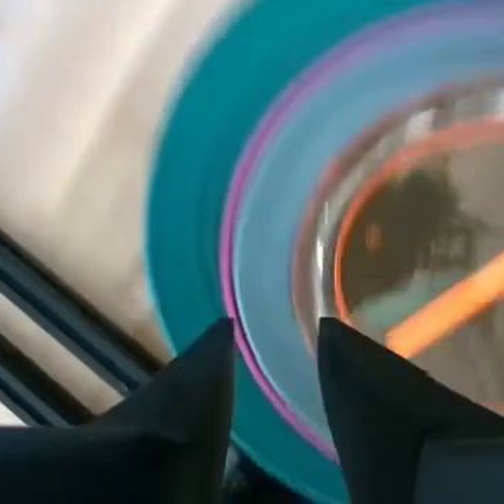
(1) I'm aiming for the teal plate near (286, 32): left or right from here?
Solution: right
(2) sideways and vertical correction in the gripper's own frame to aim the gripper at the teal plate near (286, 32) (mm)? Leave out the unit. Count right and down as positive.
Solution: [12, -79]
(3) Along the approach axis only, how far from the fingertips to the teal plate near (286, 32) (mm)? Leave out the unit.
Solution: 113
